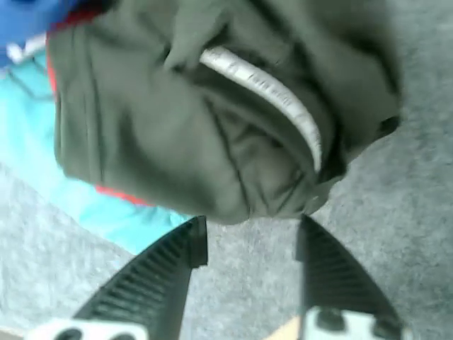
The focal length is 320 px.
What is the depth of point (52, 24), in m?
0.132
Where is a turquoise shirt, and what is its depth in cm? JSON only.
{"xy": [42, 156], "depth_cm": 21.1}
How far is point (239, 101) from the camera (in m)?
0.160
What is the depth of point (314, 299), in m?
0.084
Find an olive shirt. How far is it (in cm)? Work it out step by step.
Position in the image: (185, 127)
Edge pixels: (56, 112), (399, 112)
Size in pixels = 399 − 56 = 343 px
Actual size ≈ 17.0 cm
Depth = focal length × actual size ÷ size in pixels = 320 × 17.0 ÷ 343 = 15.9 cm
